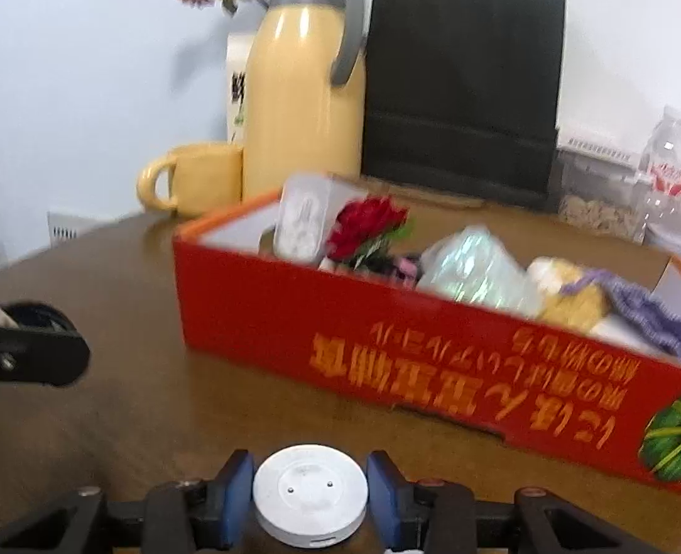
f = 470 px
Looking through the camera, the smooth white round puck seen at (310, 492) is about 11.4 cm away.
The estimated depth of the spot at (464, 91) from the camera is 53.7 cm.
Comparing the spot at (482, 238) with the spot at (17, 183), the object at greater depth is the spot at (17, 183).
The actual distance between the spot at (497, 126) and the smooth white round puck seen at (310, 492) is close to 52.2 cm.
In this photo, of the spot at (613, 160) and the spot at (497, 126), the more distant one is the spot at (497, 126).
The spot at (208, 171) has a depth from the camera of 52.8 cm.
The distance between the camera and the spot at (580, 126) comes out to 57.9 cm.
